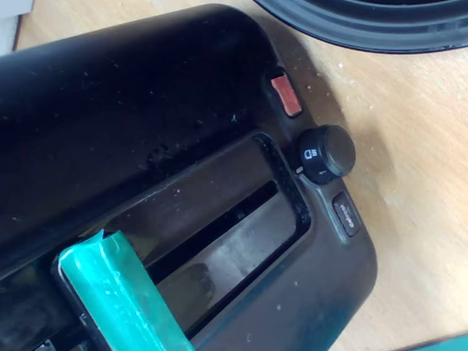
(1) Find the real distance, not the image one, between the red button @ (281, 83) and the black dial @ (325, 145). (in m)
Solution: Roughly 0.05 meters in a straight line.
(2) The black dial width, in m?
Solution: Close to 0.04 meters.
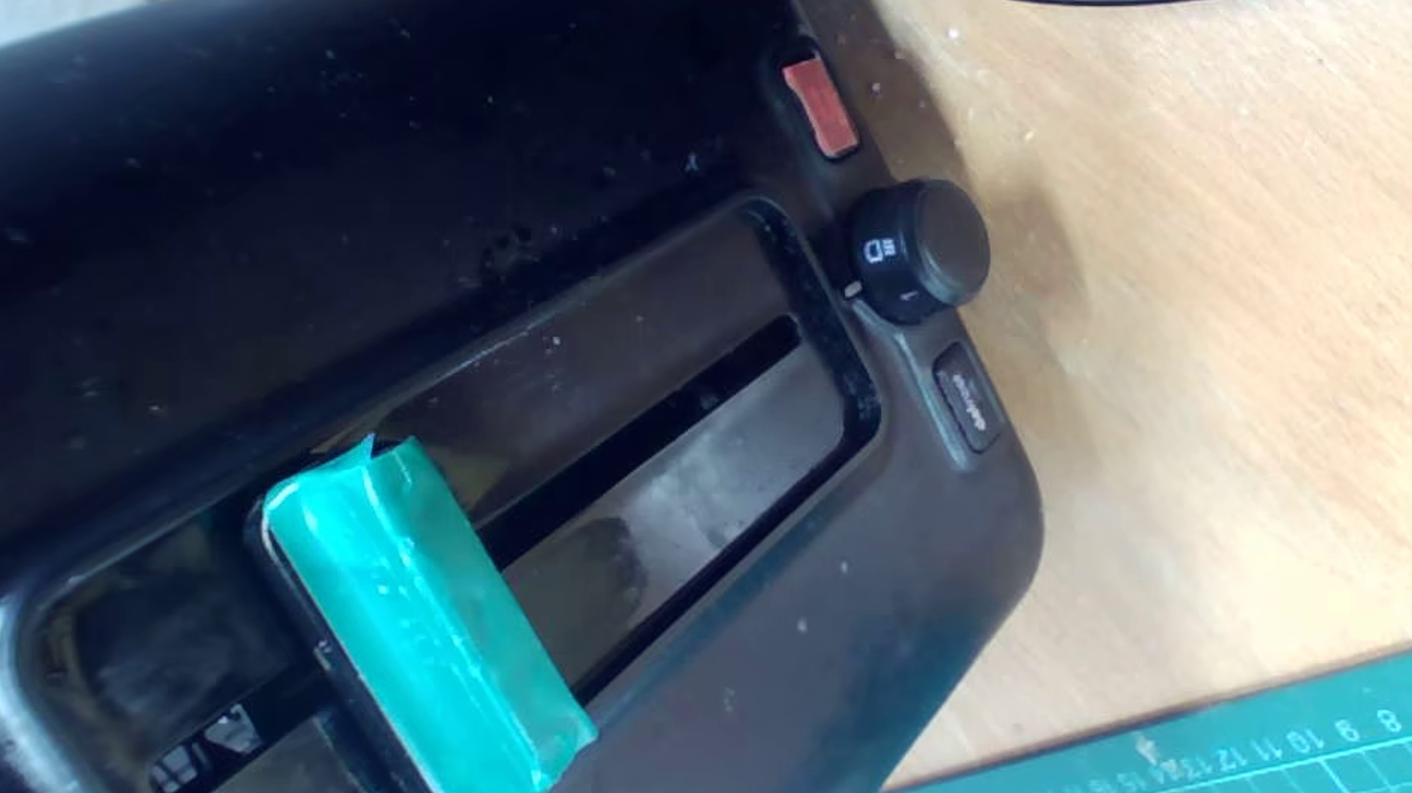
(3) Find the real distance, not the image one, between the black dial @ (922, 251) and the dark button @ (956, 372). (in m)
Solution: Roughly 0.05 meters in a straight line.
